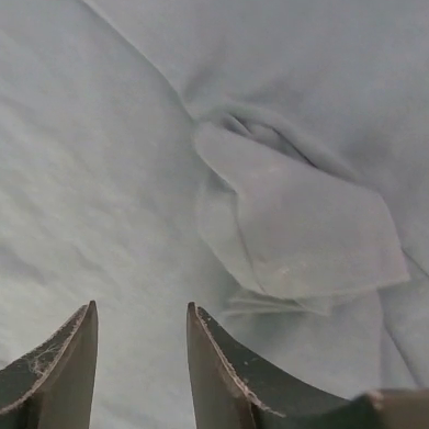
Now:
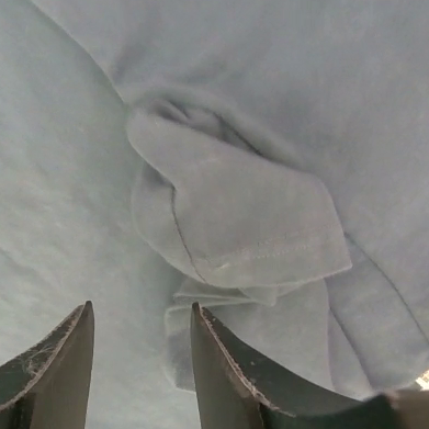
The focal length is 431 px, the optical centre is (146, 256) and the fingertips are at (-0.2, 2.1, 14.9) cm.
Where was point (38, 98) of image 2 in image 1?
[117, 113]
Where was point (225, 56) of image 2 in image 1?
[287, 78]
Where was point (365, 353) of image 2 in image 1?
[421, 372]
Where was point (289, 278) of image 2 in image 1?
[344, 286]
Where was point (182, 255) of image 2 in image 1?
[242, 259]
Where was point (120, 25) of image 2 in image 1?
[191, 51]
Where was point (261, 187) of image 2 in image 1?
[319, 196]
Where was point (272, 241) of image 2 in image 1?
[329, 248]
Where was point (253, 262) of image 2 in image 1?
[310, 268]
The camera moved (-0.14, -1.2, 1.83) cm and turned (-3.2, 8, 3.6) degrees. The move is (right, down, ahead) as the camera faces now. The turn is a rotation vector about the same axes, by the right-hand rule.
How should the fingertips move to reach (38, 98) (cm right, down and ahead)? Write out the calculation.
In image 1: (117, 113)
Lens distortion: small
Without the rotation = (117, 113) rotated by (3.2, -8, -3.6) degrees = (44, 87)
Parallax in y = 87 − 98 = -11 px
Pixels from centre = 87 − 256 = -169 px
Depth = (focal length × move down − pixels from centre × move ahead) / parallax = (431 × (-1.2) − (-169) × 1.83) / (-11) = (-517.2 − (-309.27)) / (-11) = -207.93 / (-11) = 18.9 cm
Right of the camera = (x − centre x) × depth / focal length = (38 − 146) × 18.9 / 431 = -4.7 cm
Down from the camera = (y − centre y) × depth / focal length = (98 − 256) × 18.9 / 431 = -6.9 cm
From the fingertips = (right, down, depth) − fingertips = (-4.7, -6.9, 18.9) − (-0.2, 2.1, 14.9) = (-4.5, -9.0, 4.0) cm
Between the fingers? no
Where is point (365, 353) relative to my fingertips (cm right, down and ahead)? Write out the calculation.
In image 1: (421, 372)
Lens distortion: small
Without the rotation = (421, 372) rotated by (3.2, -8, -3.6) degrees = (345, 325)
Parallax in y = 325 − 353 = -28 px
Pixels from centre = 325 − 256 = 69 px
Depth = (focal length × move down − pixels from centre × move ahead) / parallax = (431 × (-1.2) − 69 × 1.83) / (-28) = (-517.2 − 126.27) / (-28) = -643.47 / (-28) = 23.0 cm
Right of the camera = (x − centre x) × depth / focal length = (365 − 146) × 23.0 / 431 = 11.7 cm
Down from the camera = (y − centre y) × depth / focal length = (353 − 256) × 23.0 / 431 = 5.2 cm
From the fingertips = (right, down, depth) − fingertips = (11.7, 5.2, 23.0) − (-0.2, 2.1, 14.9) = (11.9, 3.1, 8.1) cm
Between the fingers? no
